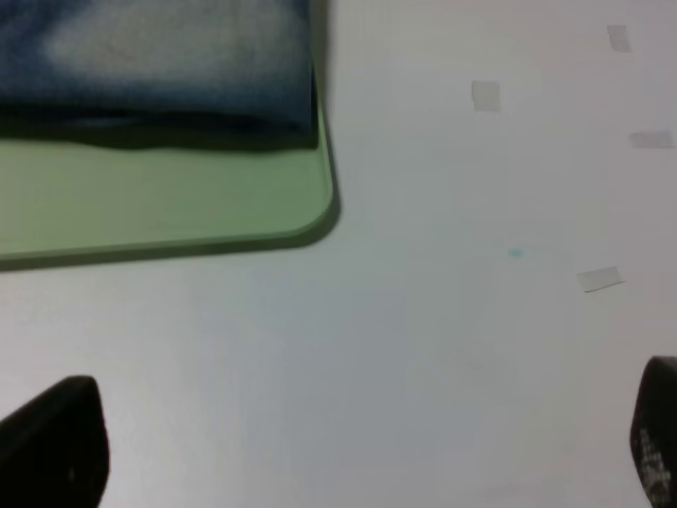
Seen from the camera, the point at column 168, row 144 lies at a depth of 16.7 in.
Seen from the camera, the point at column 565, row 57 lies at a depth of 19.1 in.
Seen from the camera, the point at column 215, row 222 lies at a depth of 15.6 in.
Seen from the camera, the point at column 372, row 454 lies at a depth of 13.1 in.
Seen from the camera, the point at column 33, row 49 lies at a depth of 15.6 in.
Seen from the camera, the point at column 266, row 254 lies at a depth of 15.3 in.
